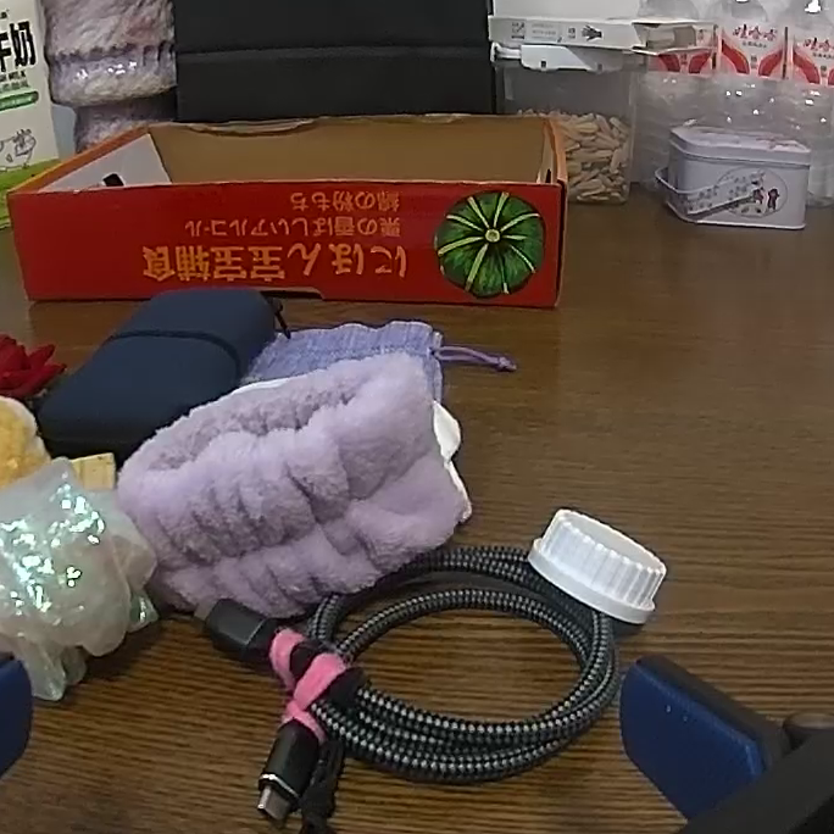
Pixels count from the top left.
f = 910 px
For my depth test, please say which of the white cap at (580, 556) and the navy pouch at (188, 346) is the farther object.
It's the navy pouch.

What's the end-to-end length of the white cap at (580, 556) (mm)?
I'd put the white cap at (580, 556) at 38 mm.

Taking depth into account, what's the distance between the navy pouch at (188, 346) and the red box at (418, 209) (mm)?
Looks like 158 mm.

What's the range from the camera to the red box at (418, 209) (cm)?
47.4 cm or so.

